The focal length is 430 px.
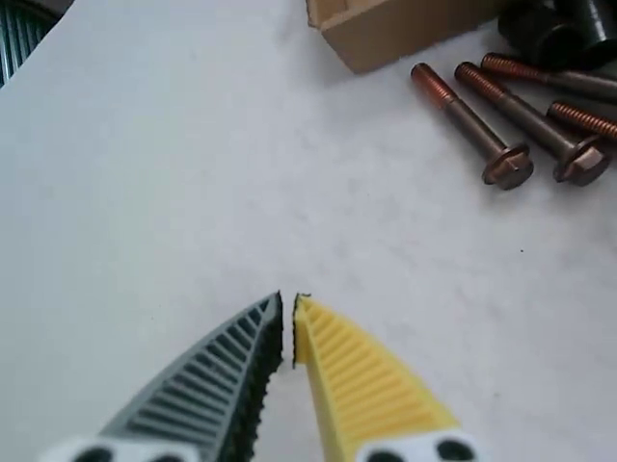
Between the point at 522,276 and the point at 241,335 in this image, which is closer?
the point at 241,335

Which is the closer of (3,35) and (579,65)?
(579,65)

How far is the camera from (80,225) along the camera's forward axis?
1.303 ft

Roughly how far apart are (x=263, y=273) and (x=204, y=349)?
150mm

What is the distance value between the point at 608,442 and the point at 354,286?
115 millimetres

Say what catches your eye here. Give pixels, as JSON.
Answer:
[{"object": "cardboard box", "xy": [405, 33]}]

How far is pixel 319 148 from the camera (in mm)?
248

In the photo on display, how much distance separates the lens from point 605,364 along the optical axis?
15.5 centimetres

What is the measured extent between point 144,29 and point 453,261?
35.1cm

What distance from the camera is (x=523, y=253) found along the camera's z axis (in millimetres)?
177

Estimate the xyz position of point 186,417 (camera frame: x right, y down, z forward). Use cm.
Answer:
(-2.4, 3.6, 8.5)

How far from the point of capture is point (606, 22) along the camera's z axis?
169 mm

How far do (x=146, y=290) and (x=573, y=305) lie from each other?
0.878 feet

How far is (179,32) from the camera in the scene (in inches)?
14.03

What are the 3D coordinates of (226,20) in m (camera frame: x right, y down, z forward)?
(-0.060, -0.154, 0.321)

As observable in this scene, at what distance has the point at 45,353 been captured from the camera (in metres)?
0.393

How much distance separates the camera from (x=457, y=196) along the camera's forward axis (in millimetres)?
196

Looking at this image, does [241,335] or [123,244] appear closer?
[241,335]
